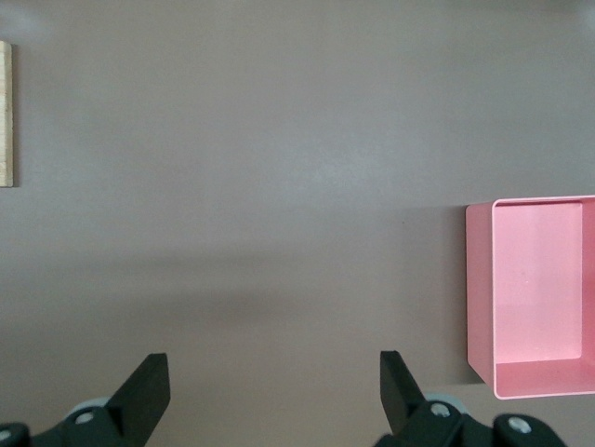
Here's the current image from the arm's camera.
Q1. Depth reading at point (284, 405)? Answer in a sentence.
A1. The depth is 661 mm.

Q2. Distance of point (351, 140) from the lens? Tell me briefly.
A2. Somewhere near 642 mm.

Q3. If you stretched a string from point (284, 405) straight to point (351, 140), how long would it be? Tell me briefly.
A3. approx 500 mm

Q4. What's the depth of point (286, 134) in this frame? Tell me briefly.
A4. Roughly 637 mm.

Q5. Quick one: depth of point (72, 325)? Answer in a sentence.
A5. It's roughly 637 mm from the lens.

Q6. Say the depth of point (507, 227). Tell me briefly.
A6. About 663 mm from the camera.

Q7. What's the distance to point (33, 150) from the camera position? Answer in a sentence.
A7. The camera is 618 mm from point (33, 150).

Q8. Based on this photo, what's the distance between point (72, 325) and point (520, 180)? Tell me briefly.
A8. Approximately 853 mm.

